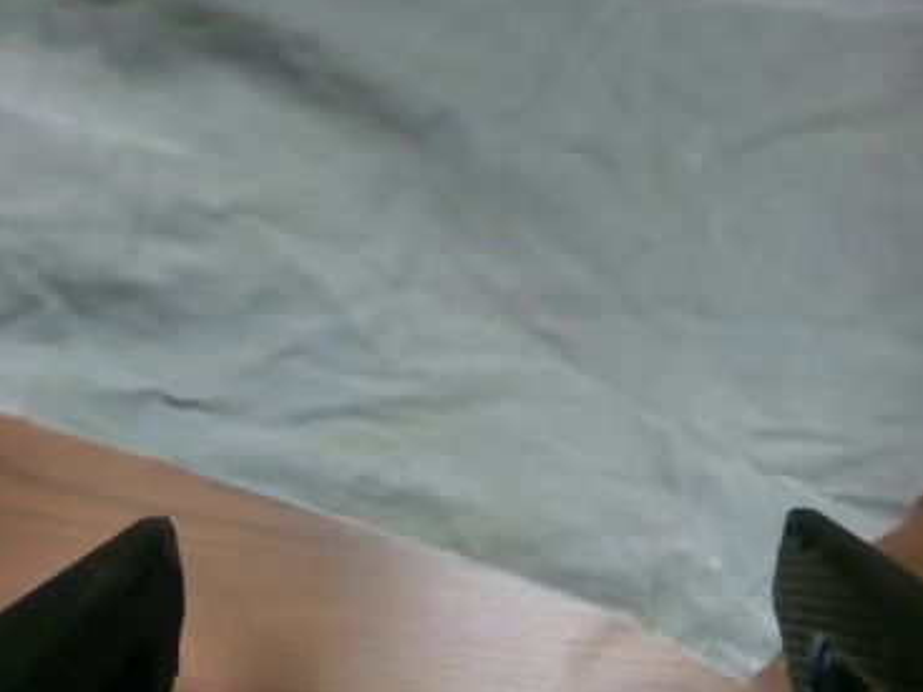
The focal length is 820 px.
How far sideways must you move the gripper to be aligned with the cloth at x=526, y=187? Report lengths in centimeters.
Right 1.3 centimeters.
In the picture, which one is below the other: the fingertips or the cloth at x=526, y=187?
The fingertips.
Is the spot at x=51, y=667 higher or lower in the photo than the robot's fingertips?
Lower.
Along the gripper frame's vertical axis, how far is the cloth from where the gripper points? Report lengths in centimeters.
Up 0.3 centimeters.
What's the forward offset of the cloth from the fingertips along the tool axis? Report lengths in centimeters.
Approx. 13.6 centimeters.
